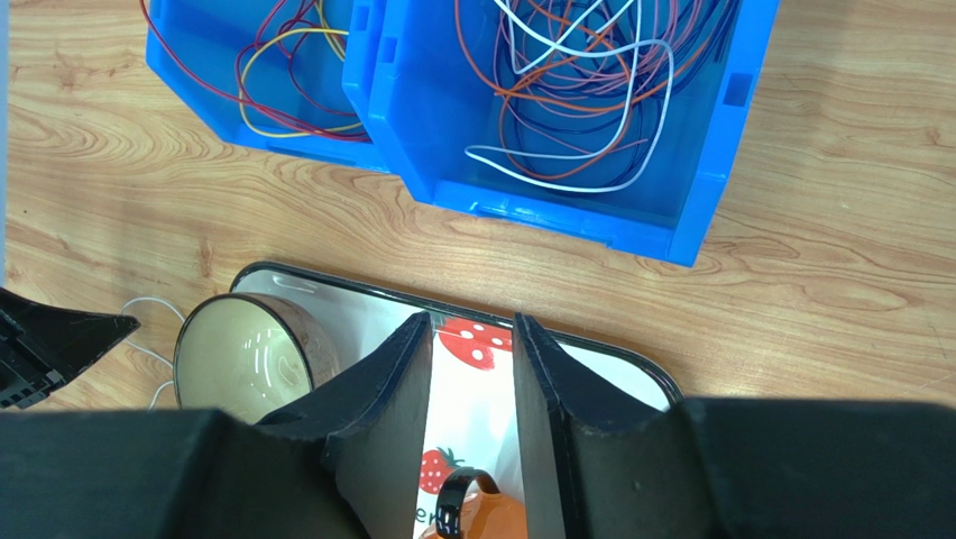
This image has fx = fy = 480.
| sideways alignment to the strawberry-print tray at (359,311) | Left: 8.3 cm. |
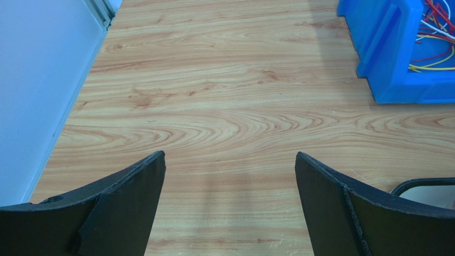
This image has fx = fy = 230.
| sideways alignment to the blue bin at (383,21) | Right: 15.8 cm. |
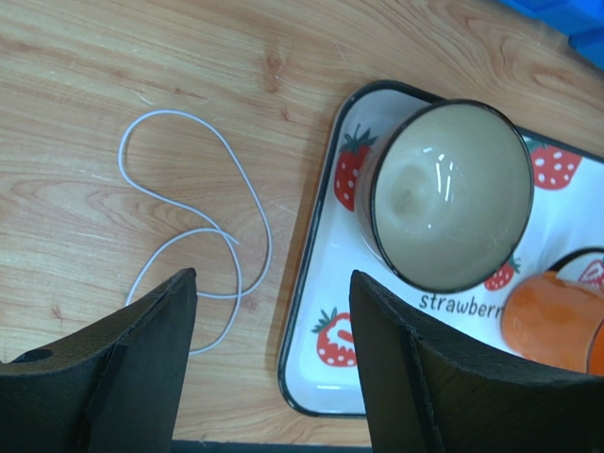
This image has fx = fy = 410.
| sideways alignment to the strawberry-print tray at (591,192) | Right: 30.4 cm. |
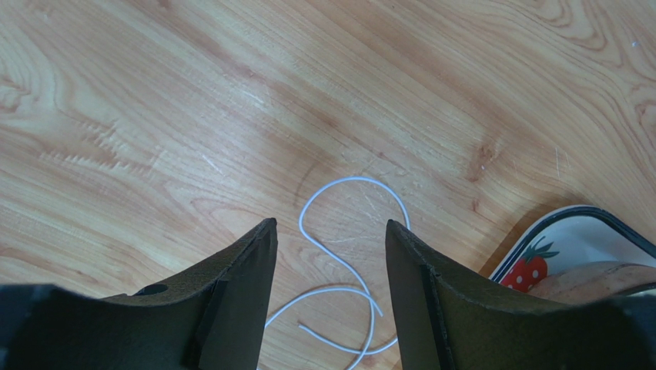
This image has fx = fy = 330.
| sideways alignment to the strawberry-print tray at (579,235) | Right: 17.4 cm. |
